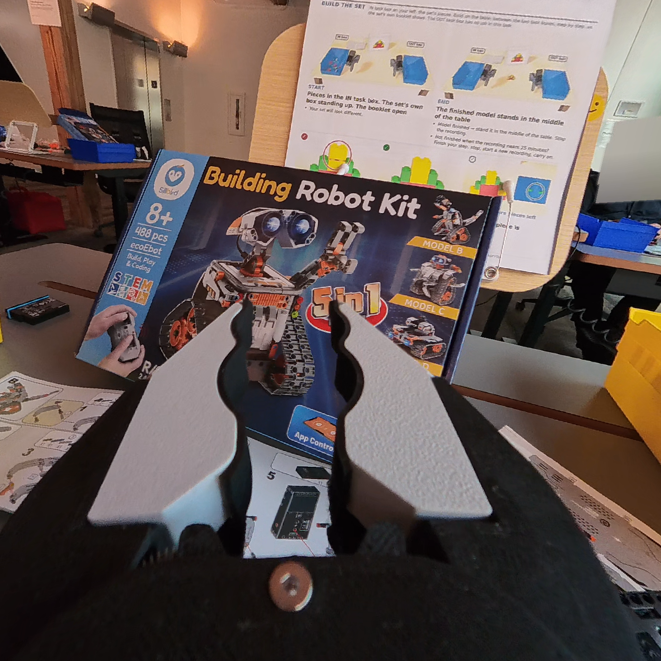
distance between the upright robot kit box at (x=286, y=275) and the surface at (x=240, y=444) = 9 inches
the printed sheet at (x=464, y=87) camera range = 15 inches
the upright robot kit box at (x=286, y=275) or the surface at (x=537, y=487) nearer camera = the surface at (x=537, y=487)
the surface at (x=169, y=231) range from camera = 13 inches
more remote of the surface at (x=240, y=444) and the surface at (x=535, y=35) = the surface at (x=535, y=35)
the surface at (x=285, y=124) depth estimate = 15 inches
far object the surface at (x=584, y=271) vs the surface at (x=408, y=485) = the surface at (x=584, y=271)
